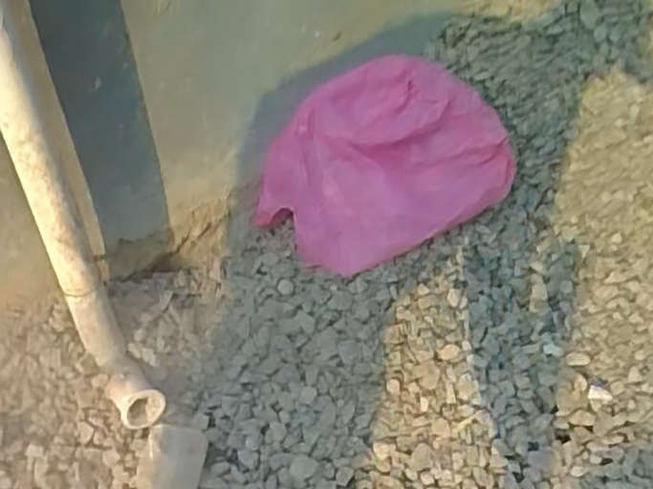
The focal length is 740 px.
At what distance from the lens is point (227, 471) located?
1.190 metres

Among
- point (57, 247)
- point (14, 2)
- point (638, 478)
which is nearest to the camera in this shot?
point (14, 2)

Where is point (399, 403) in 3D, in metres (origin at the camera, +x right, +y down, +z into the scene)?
(0.116, 0.255, 1.199)

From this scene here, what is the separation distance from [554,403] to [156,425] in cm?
64.8

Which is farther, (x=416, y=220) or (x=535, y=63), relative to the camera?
(x=535, y=63)

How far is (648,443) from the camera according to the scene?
118.2cm

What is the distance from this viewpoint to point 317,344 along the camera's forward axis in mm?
1259

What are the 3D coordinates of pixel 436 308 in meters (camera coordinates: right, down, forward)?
(0.184, 0.106, 1.254)

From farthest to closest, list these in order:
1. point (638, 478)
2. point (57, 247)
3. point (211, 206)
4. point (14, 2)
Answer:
point (211, 206) > point (638, 478) > point (57, 247) > point (14, 2)

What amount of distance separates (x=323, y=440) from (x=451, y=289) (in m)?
0.332

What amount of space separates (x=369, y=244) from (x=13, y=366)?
24.38 inches

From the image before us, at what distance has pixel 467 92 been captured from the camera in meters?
1.279

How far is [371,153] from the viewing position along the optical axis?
1292 millimetres

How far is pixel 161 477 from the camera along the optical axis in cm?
116.6

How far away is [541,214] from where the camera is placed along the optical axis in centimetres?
136.4

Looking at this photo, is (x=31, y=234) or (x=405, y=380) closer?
(x=31, y=234)

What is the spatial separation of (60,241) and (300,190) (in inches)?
17.47

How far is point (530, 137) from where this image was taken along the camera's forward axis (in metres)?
1.390

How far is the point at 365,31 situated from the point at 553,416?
768mm

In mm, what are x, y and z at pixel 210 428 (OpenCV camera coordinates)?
(-191, 304, 1223)

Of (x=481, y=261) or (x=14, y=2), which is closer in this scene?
(x=14, y=2)

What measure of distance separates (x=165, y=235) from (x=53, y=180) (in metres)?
0.303

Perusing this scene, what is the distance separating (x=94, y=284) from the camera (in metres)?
1.108
